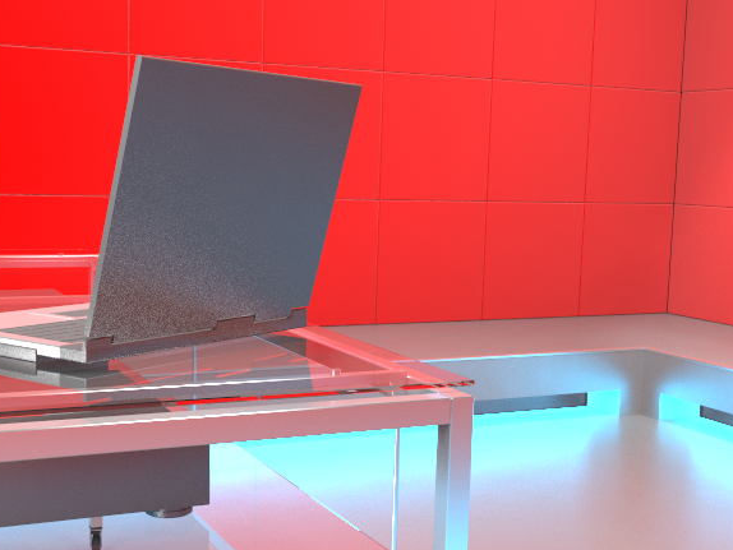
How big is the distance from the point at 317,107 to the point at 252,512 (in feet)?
1.56

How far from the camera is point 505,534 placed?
2753 mm

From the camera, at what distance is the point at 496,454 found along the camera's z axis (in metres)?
3.52

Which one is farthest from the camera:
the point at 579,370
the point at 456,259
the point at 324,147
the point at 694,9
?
the point at 694,9

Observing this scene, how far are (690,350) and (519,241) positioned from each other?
3.17ft

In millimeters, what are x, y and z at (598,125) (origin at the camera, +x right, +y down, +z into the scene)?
(1004, -646, 4931)

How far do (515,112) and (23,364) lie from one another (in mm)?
3863

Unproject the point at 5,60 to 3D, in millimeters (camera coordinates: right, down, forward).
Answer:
(-1214, -721, 3843)

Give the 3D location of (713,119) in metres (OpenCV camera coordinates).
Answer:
(1.50, -0.67, 4.93)

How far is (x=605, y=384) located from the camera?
409cm

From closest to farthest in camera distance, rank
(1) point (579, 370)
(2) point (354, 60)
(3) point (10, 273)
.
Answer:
(3) point (10, 273)
(1) point (579, 370)
(2) point (354, 60)

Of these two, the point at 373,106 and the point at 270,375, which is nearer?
the point at 270,375

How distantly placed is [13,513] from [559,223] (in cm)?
393

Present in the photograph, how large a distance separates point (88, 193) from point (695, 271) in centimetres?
266

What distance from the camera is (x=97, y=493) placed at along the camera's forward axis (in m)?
1.23

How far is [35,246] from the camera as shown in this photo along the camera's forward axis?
3939 millimetres

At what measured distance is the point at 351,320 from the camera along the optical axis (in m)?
4.50

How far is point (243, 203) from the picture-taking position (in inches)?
45.7

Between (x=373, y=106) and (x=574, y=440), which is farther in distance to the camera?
(x=373, y=106)

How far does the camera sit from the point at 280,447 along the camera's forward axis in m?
3.54

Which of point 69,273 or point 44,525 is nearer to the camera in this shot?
point 44,525

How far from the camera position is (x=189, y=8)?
13.4 feet

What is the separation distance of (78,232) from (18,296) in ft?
8.14
